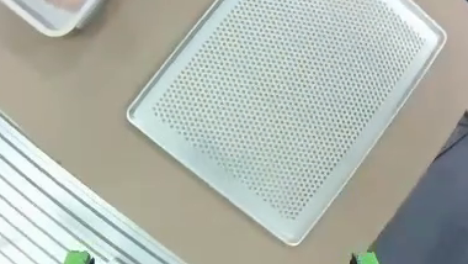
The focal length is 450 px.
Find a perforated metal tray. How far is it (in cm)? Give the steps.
Pixel: (293, 78)
Opposite edges: (208, 9), (374, 142)
Size in pixels = sqrt((374 - 208)^2 + (142 - 9)^2) = 213 px
Actual size ≈ 30.9 cm
Distance = focal length * actual size / size in pixels = 450 * 30.9 / 213 = 65.3 cm
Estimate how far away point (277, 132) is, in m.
0.627
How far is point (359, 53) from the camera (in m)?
0.630
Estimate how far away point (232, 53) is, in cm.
62.3
